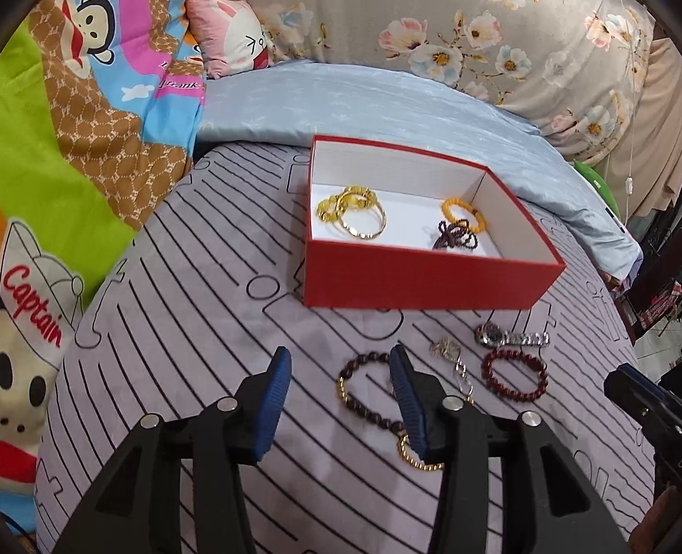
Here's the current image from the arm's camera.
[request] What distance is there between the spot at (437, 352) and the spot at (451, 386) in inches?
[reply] 1.1 in
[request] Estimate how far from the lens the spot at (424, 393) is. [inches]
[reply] 3.2 in
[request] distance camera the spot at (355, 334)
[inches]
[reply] 7.6 in
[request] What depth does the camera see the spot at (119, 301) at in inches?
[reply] 6.6 in
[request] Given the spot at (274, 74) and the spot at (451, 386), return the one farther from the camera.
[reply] the spot at (274, 74)
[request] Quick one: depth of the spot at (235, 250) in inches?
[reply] 8.9 in
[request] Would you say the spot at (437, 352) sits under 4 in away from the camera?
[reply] nope
